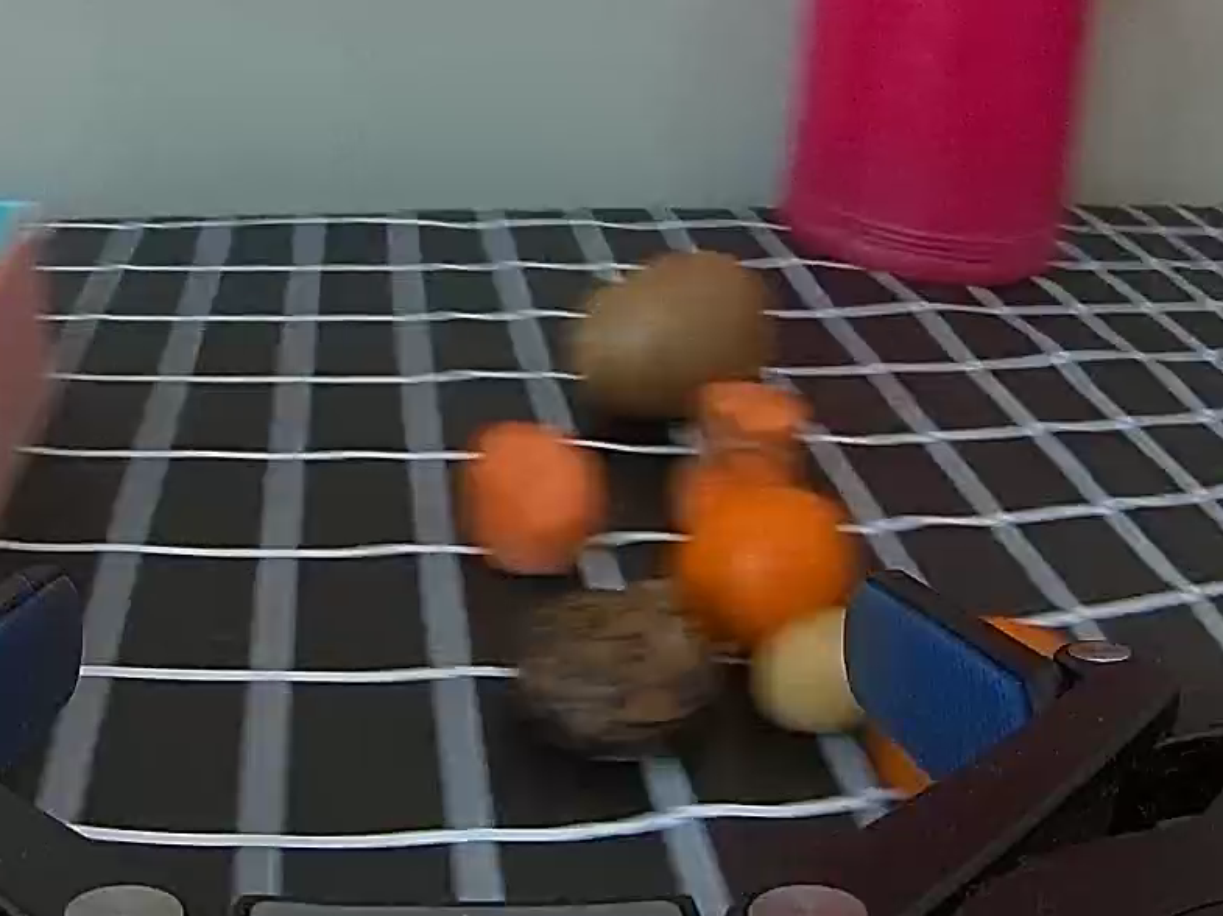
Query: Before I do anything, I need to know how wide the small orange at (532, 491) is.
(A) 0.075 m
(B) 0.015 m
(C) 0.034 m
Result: C
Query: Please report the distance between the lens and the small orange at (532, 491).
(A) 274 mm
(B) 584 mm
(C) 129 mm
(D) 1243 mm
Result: A
